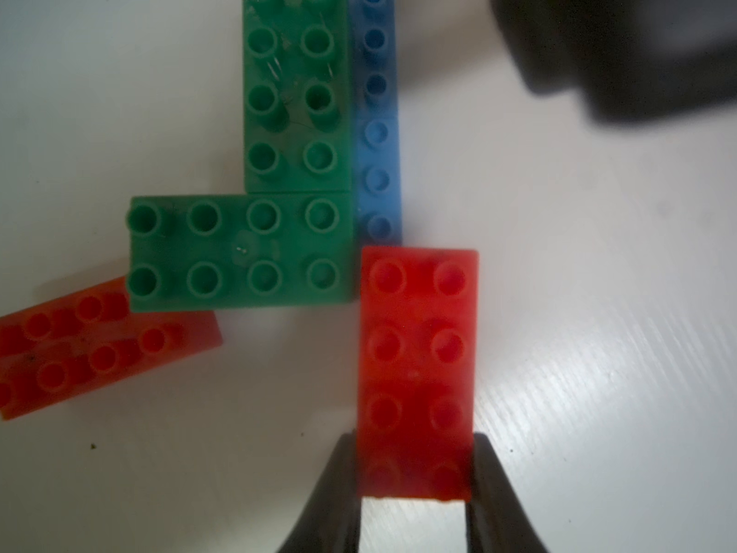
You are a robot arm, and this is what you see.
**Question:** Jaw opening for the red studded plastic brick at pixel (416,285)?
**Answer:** 3.1 centimetres, roughly.

